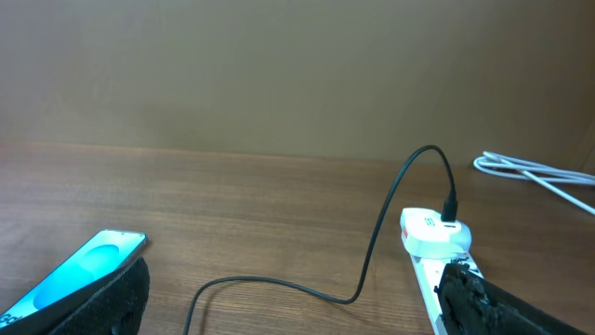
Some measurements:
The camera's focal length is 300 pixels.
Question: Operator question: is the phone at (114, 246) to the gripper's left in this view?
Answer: Yes

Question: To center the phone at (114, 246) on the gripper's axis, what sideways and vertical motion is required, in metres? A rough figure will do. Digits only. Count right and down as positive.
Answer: -0.22, 0.17

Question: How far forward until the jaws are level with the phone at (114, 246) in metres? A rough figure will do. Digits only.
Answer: 0.22

